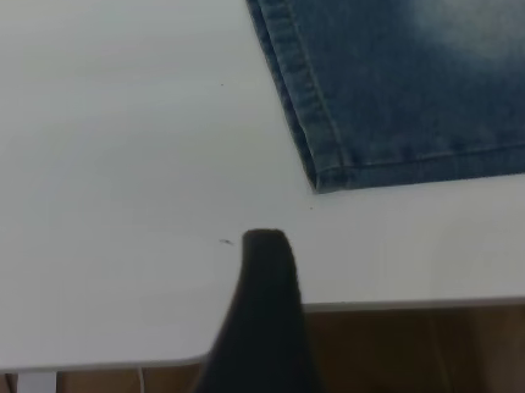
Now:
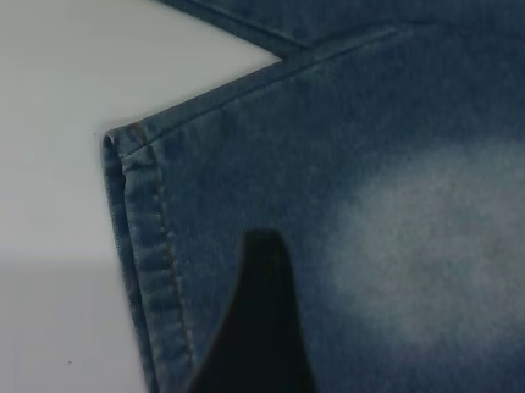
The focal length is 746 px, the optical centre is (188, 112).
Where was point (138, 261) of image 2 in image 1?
[265, 14]
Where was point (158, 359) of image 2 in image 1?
[284, 71]
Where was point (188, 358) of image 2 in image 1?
[307, 71]
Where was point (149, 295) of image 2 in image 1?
[275, 34]
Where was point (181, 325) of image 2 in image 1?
[299, 51]
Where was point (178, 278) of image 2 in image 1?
[295, 24]
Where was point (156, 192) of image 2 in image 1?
out of view
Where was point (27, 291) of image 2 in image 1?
[198, 35]
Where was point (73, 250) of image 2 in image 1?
[224, 12]
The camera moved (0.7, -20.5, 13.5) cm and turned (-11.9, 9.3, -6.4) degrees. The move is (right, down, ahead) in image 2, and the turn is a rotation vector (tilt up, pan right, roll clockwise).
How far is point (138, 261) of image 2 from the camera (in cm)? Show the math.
In image 1: (265, 14)
Lens distortion: small
With the camera's turn undone = (265, 14) rotated by (11.9, -9.3, 6.4) degrees = (164, -147)
Shift in y = -147 - 261 = -408 px
Pixels from centre = -147 - 112 = -259 px
Depth = (focal length × move down - pixels from centre × move ahead) / shift = (746 × (-20.5) - (-259) × 13.5) / (-408) = (-15293 - (-3496.5)) / (-408) = -11796.5 / (-408) = 28.9 cm
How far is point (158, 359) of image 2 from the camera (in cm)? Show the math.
In image 1: (284, 71)
Lens distortion: small
With the camera's turn undone = (284, 71) rotated by (11.9, -9.3, 6.4) degrees = (176, -83)
Shift in y = -83 - 359 = -442 px
Pixels from centre = -83 - 112 = -195 px
Depth = (focal length × move down - pixels from centre × move ahead) / shift = (746 × (-20.5) - (-195) × 13.5) / (-442) = (-15293 - (-2632.5)) / (-442) = -12660.5 / (-442) = 28.6 cm
